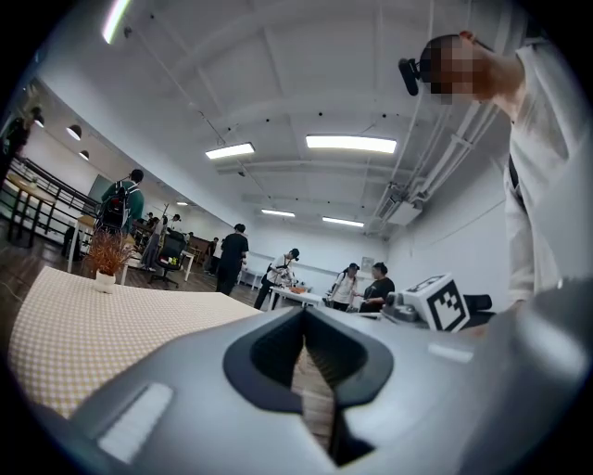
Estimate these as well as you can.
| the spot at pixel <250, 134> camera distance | 104.4 inches |
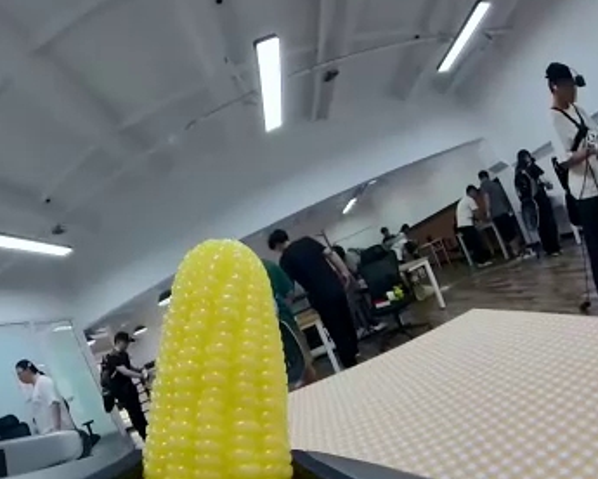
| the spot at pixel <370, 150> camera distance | 174.8 inches |
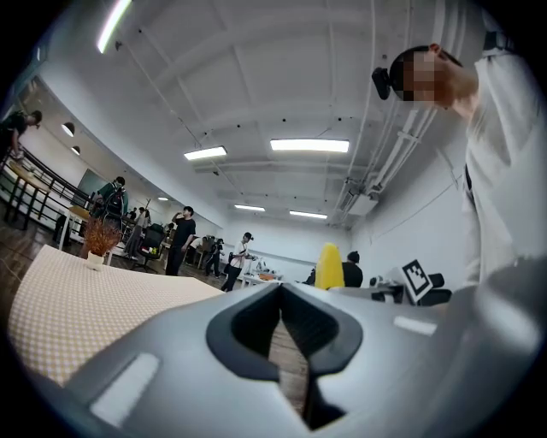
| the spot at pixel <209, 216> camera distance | 197.4 inches |
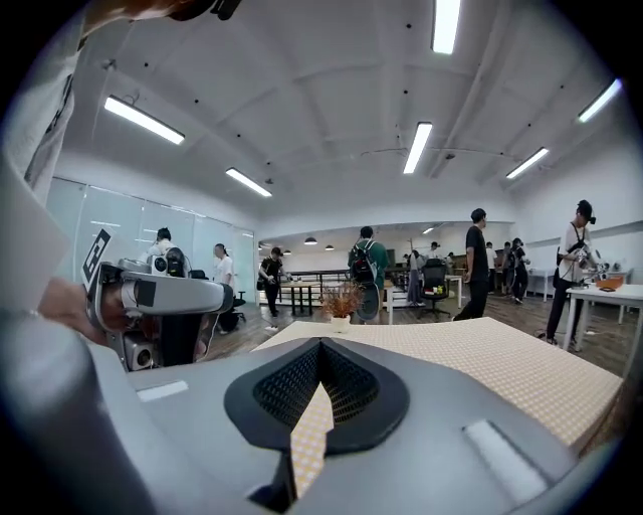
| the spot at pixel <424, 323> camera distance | 88.6 inches |
